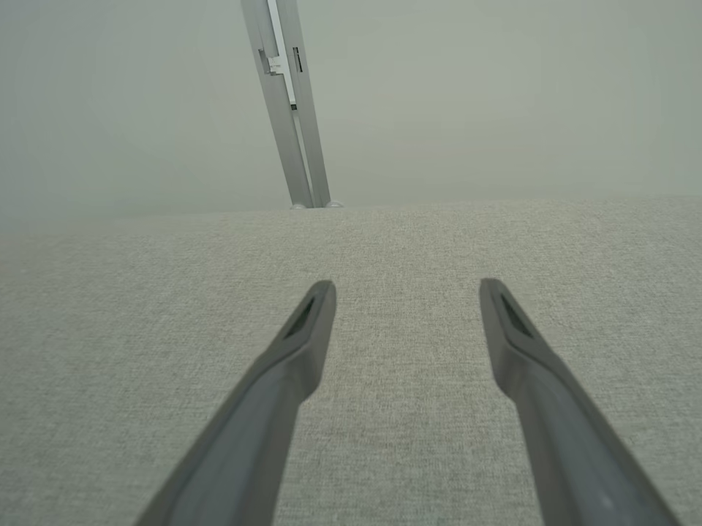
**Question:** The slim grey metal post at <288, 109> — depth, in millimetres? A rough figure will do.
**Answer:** 620

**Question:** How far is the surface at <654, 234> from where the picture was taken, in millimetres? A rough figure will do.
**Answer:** 267

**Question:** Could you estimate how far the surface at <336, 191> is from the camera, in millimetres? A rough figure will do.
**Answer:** 689

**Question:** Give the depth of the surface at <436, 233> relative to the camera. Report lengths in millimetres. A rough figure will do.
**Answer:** 306

